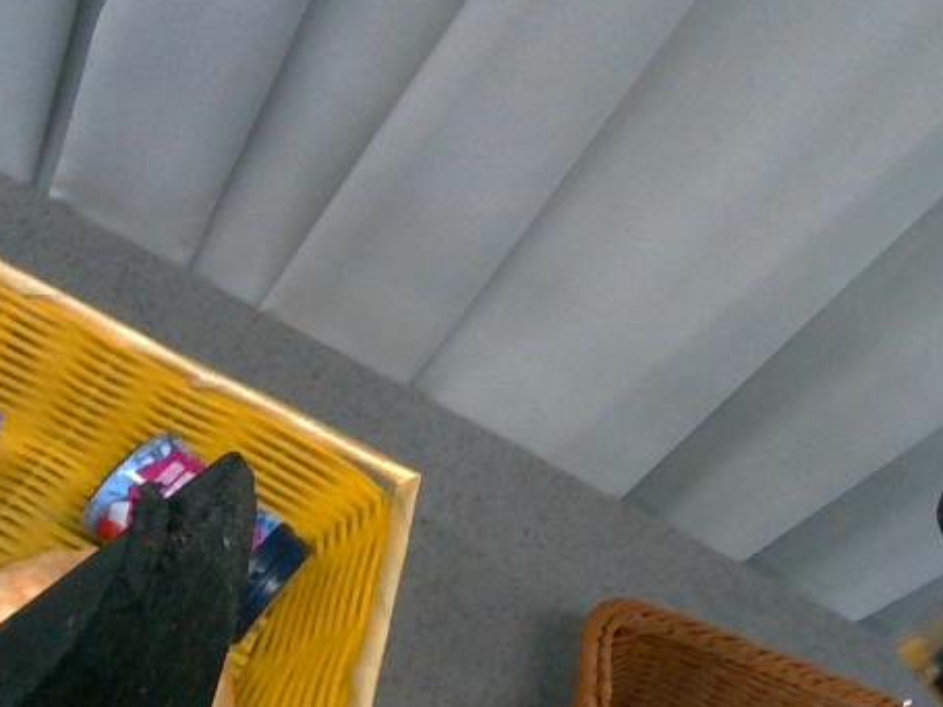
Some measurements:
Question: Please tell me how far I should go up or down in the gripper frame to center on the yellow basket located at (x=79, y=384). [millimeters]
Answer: Go 122 mm down.

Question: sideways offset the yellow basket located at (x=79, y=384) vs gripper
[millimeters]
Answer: 189 mm left.

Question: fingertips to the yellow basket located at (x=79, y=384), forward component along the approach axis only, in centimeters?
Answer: 20.6 cm from the fingertips.

